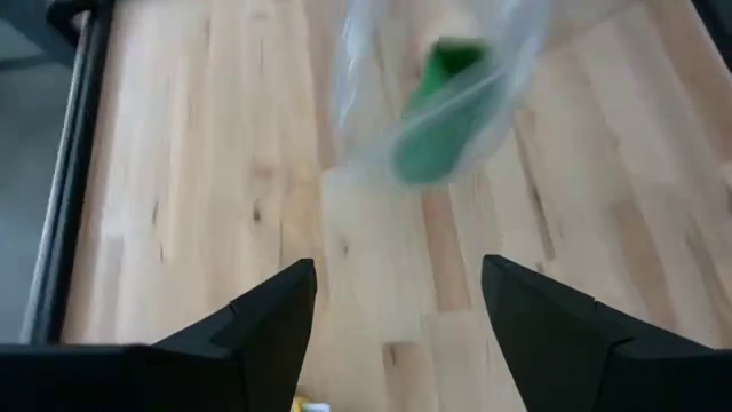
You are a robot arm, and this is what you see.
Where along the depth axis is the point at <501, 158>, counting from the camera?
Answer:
0.384 metres
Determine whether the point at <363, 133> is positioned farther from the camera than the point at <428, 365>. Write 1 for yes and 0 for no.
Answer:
1
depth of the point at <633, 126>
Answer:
0.382 metres
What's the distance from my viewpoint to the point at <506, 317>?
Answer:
0.092 metres
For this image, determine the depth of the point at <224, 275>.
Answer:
0.372 metres
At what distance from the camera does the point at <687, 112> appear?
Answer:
0.380 metres
